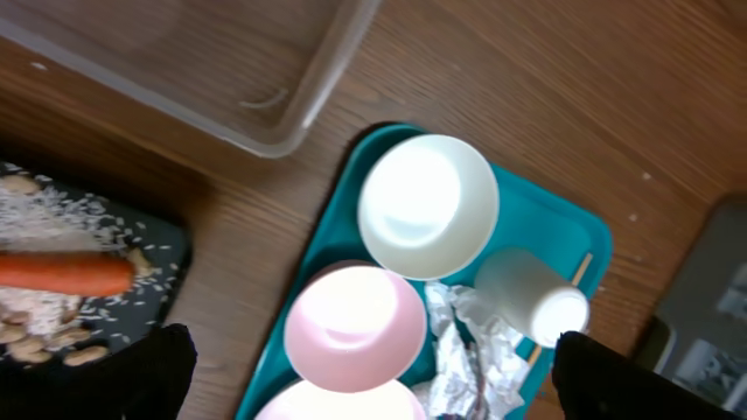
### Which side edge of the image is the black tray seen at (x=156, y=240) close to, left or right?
Left

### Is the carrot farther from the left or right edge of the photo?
Right

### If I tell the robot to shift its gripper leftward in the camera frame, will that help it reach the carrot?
Yes

